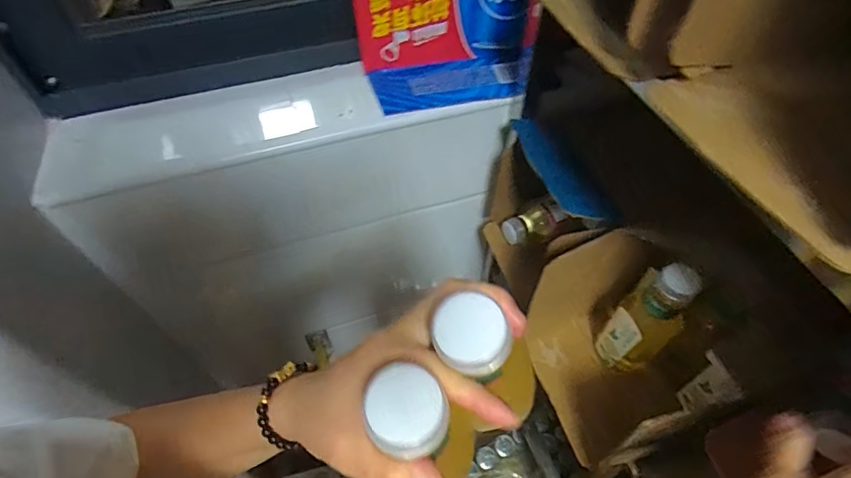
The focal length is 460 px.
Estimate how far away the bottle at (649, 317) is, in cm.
54.0
